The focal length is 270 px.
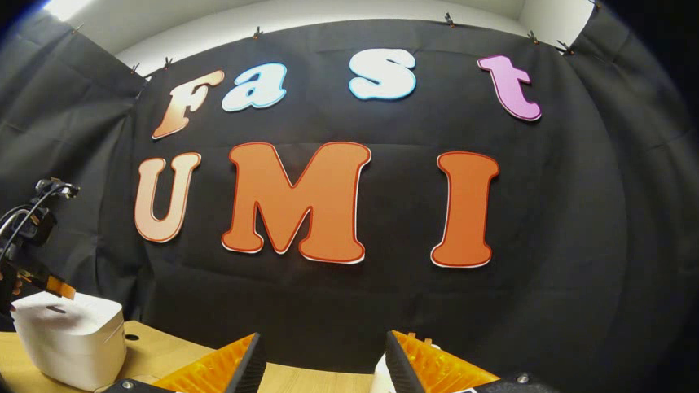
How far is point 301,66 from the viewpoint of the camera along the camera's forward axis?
2.384 feet

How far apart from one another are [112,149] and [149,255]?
62.9 cm

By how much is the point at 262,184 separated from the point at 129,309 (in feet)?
2.732

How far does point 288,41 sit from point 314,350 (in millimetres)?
1134

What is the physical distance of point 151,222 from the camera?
645 millimetres

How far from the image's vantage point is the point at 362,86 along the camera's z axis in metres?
0.669

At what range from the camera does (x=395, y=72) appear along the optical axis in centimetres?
67.3

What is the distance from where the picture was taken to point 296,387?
0.461m

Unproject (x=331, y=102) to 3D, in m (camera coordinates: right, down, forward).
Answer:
(-0.042, -0.293, 0.664)

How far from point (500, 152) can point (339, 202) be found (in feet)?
1.460

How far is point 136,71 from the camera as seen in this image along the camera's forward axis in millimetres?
904

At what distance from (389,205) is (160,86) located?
1.110 meters

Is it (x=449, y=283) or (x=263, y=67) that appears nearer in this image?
(x=449, y=283)

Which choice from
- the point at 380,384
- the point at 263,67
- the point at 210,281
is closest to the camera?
the point at 380,384

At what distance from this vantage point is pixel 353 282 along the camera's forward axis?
56.9cm

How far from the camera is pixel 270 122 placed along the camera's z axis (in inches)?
26.40

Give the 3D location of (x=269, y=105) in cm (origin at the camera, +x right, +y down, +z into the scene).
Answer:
(-22.5, -30.7, 69.0)

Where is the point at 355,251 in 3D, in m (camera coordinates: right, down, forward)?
(0.015, 0.138, 0.570)

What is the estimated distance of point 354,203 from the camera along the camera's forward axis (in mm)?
587

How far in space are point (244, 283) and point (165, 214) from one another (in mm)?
358

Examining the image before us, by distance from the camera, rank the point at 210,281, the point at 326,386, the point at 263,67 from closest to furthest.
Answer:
the point at 326,386
the point at 210,281
the point at 263,67

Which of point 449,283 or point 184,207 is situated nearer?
point 449,283

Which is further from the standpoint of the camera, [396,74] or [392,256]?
[396,74]
